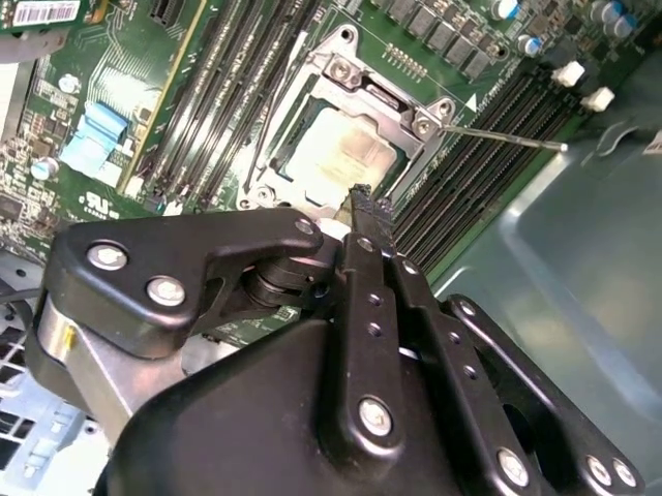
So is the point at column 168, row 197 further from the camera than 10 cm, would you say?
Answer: Yep.
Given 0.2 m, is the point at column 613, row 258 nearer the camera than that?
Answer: Yep.
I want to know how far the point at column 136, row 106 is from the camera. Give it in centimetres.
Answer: The point at column 136, row 106 sits about 19 cm away.
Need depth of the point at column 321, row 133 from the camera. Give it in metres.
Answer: I'd say 0.19 m.
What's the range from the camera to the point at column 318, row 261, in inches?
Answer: Close to 4 in.
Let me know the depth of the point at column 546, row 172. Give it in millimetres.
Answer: About 209 mm.
